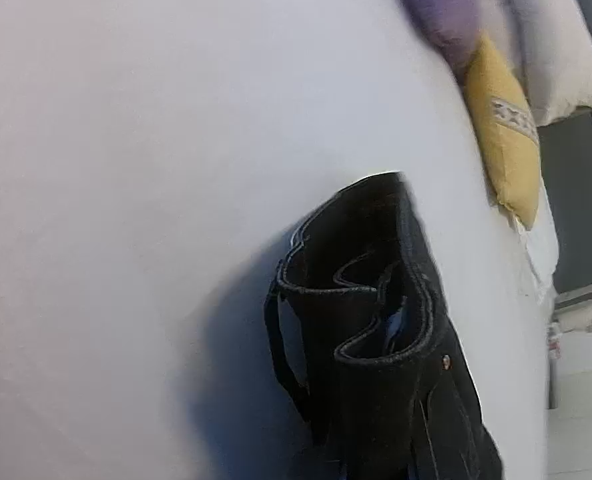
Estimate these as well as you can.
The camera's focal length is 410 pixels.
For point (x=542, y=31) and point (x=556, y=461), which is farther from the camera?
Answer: Point (x=556, y=461) lies farther out.
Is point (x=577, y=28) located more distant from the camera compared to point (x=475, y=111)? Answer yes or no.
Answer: Yes
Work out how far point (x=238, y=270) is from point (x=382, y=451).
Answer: About 0.10 m.
